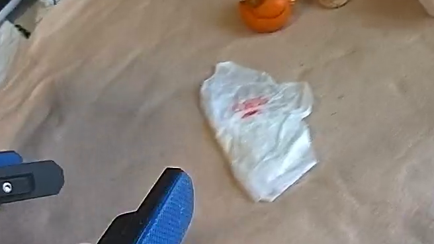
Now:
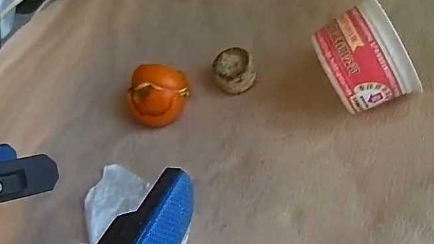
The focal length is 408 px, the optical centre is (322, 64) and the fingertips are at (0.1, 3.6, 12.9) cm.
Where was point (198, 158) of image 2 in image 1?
[309, 51]
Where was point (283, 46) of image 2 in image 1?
out of view
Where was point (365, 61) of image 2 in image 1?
out of view
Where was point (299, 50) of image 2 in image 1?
out of view
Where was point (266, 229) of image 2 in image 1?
[377, 98]
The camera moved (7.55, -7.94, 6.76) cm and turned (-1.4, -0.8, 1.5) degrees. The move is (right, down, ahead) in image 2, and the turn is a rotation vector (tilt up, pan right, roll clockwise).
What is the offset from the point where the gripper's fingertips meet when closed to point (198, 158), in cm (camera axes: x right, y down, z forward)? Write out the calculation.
In image 1: (309, 51)
Lens distortion: small
With the camera's turn undone = (309, 51) rotated by (1.4, 0.8, -1.5) degrees = (314, 41)
Shift in y = 41 - 158 = -117 px
Pixels from centre = 41 - 64 = -23 px
Depth = (focal length × move down - pixels from centre × move ahead) / shift = (408 × (-7.94) - (-23) × 6.76) / (-117) = (-3239.52 - (-155.48)) / (-117) = -3084.04 / (-117) = 26.4 cm
Right of the camera ≈ -8.4 cm
Down from the camera ≈ 6.4 cm
Offset = (right, down, depth) - fingertips = (-8.4, 6.4, 26.4) - (0.1, 3.6, 12.9) = (-8.5, 2.8, 13.5) cm
If I closed now, would that point be between the fingertips? no
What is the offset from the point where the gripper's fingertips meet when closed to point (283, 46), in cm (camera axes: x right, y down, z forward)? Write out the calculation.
In image 1: out of view, so can't triangulate
Estimated depth ≈ 30.6 cm
Right of the camera = (x - centre x) × depth / focal length = (283 - 322) × 30.6 / 408 = -2.9 cm
Down from the camera = (y - centre y) × depth / focal length = (46 - 64) × 30.6 / 408 = -1.4 cm
Offset = (right, down, depth) - fingertips = (-2.9, -1.4, 30.6) - (0.1, 3.6, 12.9) = (-3.0, -5.0, 17.7) cm
If I closed now, would that point be between the fingertips? no
